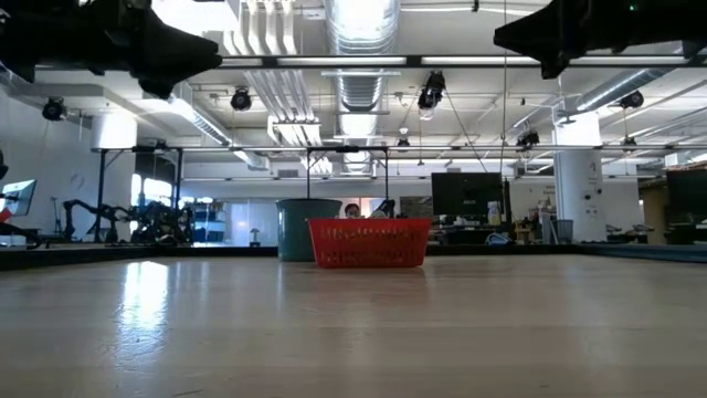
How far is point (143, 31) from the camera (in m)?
0.384
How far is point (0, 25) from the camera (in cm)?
39.1
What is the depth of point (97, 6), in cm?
33.5
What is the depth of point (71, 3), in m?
0.419
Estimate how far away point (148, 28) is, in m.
0.385
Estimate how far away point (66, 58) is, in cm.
39.9
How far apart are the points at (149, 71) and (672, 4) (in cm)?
59.4
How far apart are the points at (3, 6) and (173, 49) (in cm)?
17.8
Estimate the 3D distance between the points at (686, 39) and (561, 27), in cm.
14.5
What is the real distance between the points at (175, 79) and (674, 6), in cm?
57.0
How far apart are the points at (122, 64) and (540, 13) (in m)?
0.481
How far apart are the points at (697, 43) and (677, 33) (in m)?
0.022
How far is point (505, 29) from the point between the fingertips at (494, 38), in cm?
1.7
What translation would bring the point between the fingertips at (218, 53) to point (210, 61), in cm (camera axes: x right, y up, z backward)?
-1.4, -0.6, -1.0
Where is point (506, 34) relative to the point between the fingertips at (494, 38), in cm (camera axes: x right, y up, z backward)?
0.8, -0.3, 1.6
